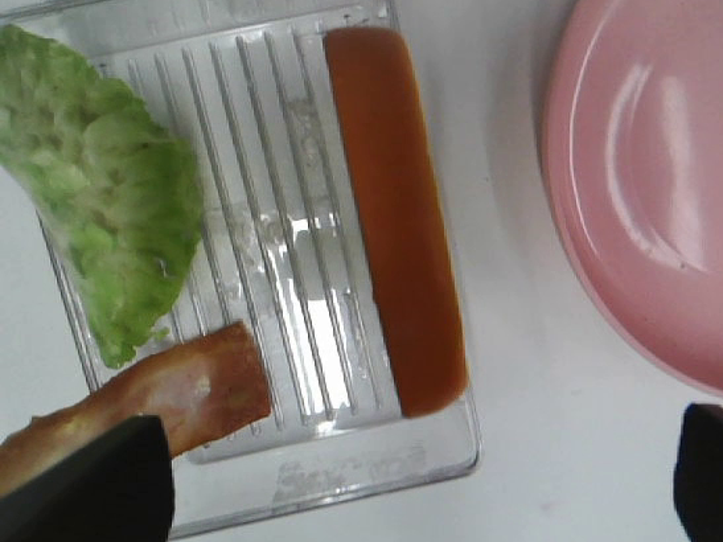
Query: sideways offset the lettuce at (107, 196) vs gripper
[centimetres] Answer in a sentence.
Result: The lateral offset of the lettuce at (107, 196) from the gripper fingertips is 12 cm to the left.
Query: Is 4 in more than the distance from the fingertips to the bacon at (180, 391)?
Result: No
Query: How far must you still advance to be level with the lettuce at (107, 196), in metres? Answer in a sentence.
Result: Looking down the gripper's axis, the fingertips are behind the lettuce at (107, 196) by 0.14 m.
